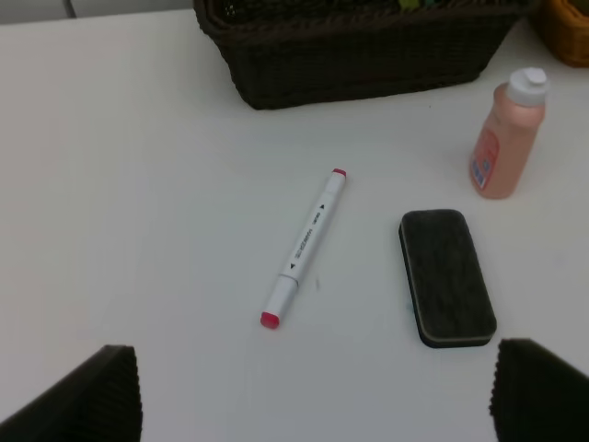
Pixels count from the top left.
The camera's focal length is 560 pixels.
The camera sees the surface at x=124, y=260 at a depth of forty-three centimetres.
Relative to the camera, the surface at x=73, y=424 sits at a depth of nine centimetres.
Subtracting the depth of the surface at x=42, y=266 from that of the surface at x=536, y=36 gives sixteen centimetres.
Looking through the camera, the surface at x=261, y=234 is about forty-four centimetres away.
